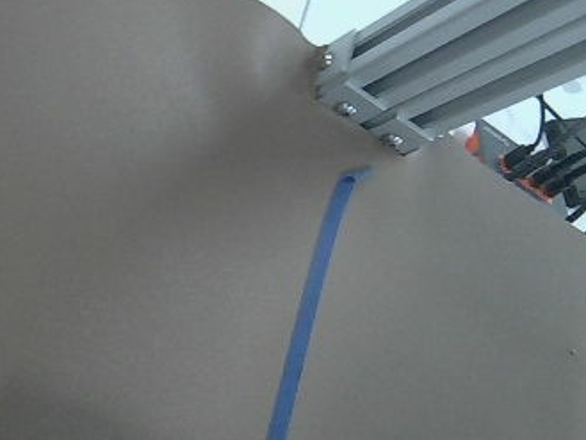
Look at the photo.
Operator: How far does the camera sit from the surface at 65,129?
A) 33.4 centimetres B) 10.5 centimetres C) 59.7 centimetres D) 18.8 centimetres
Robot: A
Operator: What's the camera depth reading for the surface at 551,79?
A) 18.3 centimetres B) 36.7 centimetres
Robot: B
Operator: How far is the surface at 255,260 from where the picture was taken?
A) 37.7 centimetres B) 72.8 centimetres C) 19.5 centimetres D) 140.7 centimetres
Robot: A
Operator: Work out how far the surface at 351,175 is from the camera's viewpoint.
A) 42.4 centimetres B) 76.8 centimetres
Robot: A
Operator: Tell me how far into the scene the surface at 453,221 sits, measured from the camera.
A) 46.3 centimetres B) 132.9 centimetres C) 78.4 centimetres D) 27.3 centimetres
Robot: A
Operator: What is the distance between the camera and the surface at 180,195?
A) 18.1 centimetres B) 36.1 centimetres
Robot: B
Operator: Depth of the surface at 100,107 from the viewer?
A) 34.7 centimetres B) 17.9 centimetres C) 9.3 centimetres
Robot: A
